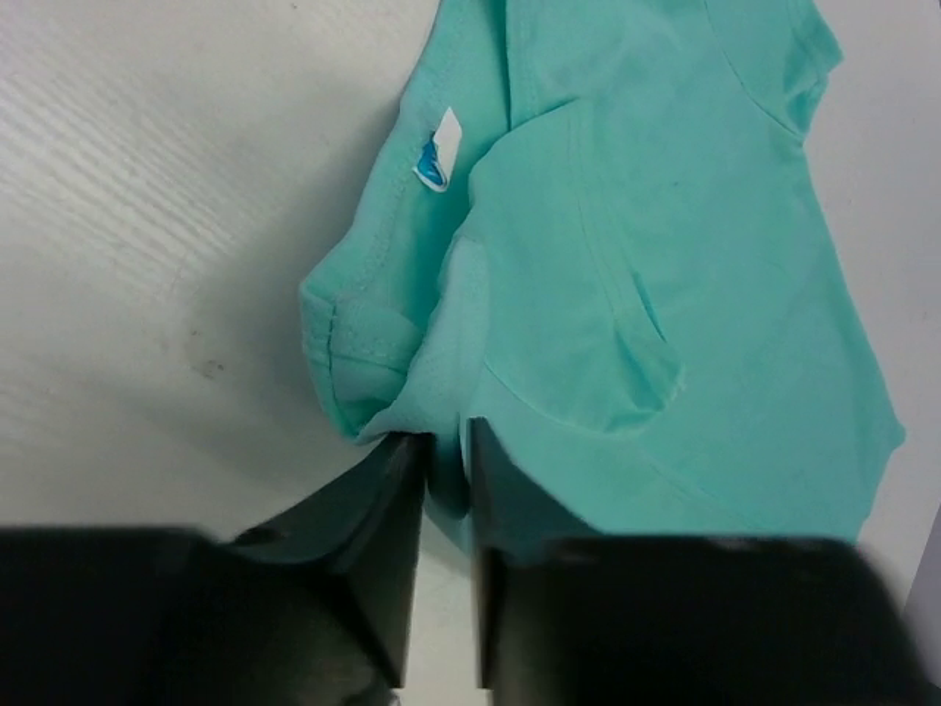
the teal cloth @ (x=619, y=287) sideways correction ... Right: 0.078 m
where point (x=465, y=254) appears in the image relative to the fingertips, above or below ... Above
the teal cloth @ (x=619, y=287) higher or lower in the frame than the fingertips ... Higher
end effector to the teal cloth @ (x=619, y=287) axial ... 0.127 m
